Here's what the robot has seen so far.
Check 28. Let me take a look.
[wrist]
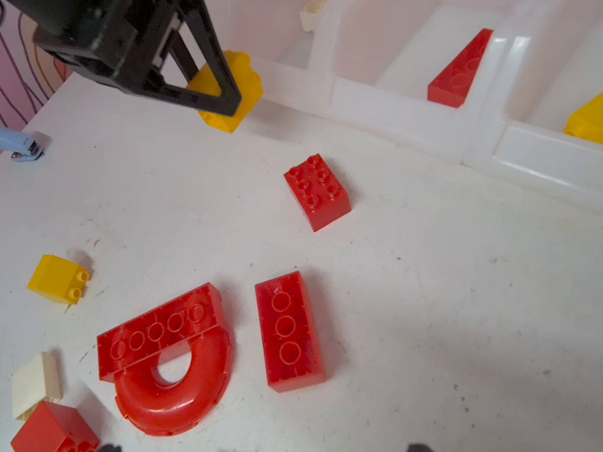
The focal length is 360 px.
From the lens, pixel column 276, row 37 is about 15.9 in away.
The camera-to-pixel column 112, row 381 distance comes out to 9.7 in.
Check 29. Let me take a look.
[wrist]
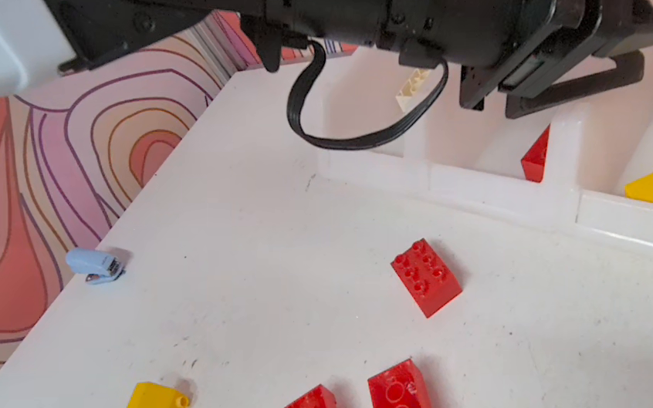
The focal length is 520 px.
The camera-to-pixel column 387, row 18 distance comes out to 9.1 in.
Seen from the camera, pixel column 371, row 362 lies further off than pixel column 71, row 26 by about 6.8 in.
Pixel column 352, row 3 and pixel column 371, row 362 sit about 9.2 in from each other.
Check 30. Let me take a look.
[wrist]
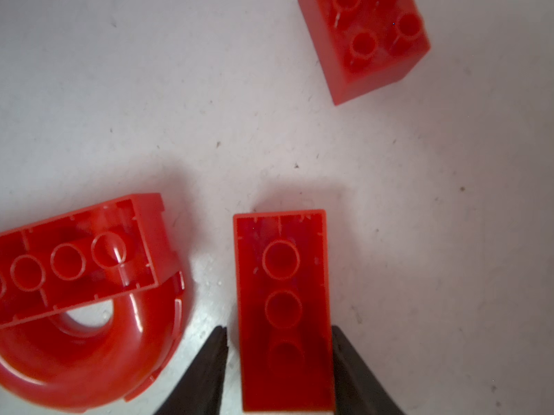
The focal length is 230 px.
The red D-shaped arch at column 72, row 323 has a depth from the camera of 4.2 in.
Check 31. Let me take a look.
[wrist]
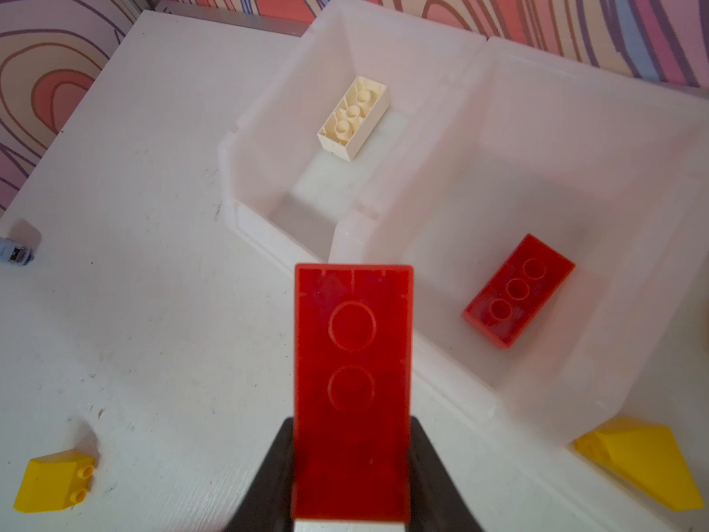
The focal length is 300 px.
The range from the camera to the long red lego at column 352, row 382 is 3.3 in.
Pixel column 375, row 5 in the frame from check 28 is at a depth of 11.8 in.
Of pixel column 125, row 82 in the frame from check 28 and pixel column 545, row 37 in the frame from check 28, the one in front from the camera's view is pixel column 125, row 82 in the frame from check 28.
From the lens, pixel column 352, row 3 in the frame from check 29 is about 9.0 in away.
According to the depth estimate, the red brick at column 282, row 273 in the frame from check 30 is 3.2 in from the camera.
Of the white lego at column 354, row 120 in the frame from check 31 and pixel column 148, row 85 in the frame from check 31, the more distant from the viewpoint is pixel column 148, row 85 in the frame from check 31.
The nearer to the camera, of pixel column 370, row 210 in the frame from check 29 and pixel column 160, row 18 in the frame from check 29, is pixel column 160, row 18 in the frame from check 29.
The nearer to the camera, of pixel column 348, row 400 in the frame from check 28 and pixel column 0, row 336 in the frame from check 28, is pixel column 348, row 400 in the frame from check 28.
